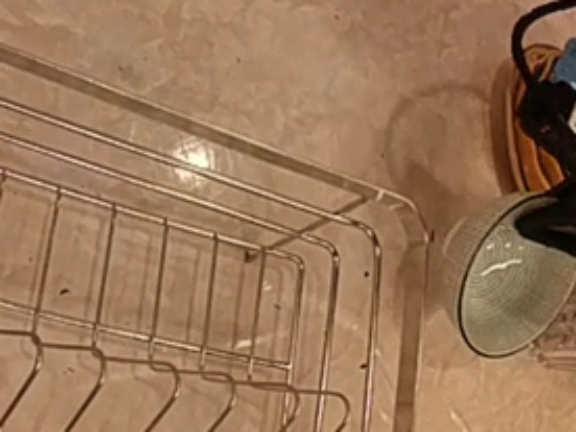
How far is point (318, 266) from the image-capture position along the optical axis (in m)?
0.47

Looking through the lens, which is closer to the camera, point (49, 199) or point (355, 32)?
point (49, 199)

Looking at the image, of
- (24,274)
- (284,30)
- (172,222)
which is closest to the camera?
(24,274)

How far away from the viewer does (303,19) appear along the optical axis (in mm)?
500

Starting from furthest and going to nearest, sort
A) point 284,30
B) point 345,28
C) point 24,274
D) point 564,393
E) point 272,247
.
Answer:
point 564,393 > point 345,28 > point 284,30 > point 272,247 > point 24,274

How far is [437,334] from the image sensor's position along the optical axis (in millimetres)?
519

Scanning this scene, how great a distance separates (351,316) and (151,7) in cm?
23.2

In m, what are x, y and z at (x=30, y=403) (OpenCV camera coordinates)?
(-0.126, 0.096, 0.345)

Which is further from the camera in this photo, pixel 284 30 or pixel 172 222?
pixel 284 30

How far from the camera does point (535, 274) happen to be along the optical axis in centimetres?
48.2

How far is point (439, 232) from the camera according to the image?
21.21 inches

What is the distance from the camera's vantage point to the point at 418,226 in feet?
1.73

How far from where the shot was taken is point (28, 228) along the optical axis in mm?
360

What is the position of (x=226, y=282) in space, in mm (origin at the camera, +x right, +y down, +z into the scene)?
(-35, 39, 426)

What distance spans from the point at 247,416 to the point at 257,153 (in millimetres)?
159

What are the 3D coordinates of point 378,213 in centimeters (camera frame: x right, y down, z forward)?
(6.3, -0.1, 50.8)

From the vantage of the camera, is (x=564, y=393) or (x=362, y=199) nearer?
(x=362, y=199)

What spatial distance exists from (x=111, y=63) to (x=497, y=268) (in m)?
0.27

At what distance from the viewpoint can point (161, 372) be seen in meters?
0.39

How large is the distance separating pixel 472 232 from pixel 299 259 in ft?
0.35

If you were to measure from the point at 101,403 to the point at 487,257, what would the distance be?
0.25m

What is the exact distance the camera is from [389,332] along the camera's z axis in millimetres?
492

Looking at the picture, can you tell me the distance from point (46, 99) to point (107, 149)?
0.142 feet
